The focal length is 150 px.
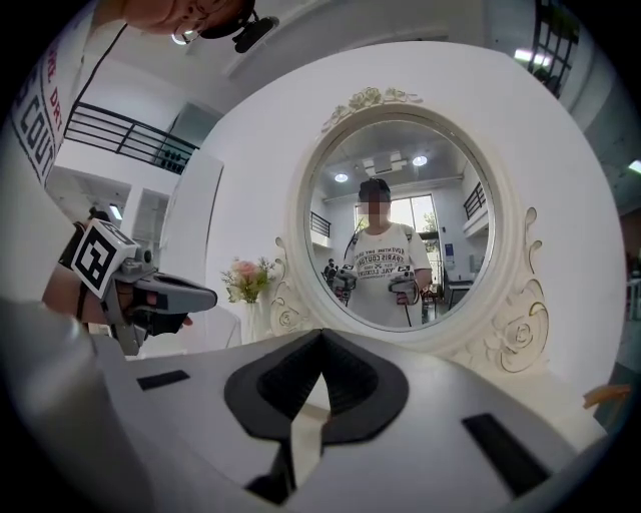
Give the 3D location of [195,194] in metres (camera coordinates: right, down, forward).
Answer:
(-0.857, -0.405, 0.813)

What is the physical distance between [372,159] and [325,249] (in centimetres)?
27.8

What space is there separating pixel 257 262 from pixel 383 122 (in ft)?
1.83

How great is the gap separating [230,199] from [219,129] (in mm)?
1896

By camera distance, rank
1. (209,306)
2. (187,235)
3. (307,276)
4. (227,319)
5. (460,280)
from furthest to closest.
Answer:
(187,235) > (227,319) > (307,276) > (460,280) > (209,306)

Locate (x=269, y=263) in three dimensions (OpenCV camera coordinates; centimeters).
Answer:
(-15.6, 2.6, 44.0)

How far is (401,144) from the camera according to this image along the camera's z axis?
320mm

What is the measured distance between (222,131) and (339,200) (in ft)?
6.88

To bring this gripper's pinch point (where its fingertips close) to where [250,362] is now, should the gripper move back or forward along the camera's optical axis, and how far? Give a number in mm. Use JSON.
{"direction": "back", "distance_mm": 52}

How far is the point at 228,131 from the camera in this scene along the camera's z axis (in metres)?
1.17

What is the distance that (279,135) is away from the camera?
1.847 ft

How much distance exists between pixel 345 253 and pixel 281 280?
7.60 inches

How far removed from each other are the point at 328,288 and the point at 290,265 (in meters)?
0.12

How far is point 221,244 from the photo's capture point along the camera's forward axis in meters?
0.73

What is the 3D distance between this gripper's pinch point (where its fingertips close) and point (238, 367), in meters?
0.06

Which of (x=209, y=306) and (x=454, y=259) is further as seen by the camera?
(x=454, y=259)

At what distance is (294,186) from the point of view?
1.398ft

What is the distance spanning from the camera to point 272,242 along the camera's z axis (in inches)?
18.10

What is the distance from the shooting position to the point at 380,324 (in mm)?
290

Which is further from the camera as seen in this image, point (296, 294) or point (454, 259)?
point (296, 294)

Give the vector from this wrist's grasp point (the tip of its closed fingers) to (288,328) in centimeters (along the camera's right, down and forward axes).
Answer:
(-8.1, 14.4, 26.8)

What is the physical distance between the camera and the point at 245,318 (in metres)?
0.44

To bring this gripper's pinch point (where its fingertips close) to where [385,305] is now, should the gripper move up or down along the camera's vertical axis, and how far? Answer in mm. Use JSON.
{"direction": "down", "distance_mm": 54}

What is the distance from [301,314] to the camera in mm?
368

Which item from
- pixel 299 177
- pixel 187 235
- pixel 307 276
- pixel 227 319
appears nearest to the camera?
pixel 307 276

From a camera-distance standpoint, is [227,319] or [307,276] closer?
[307,276]

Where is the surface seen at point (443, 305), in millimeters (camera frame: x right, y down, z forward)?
(234, 98, 238)
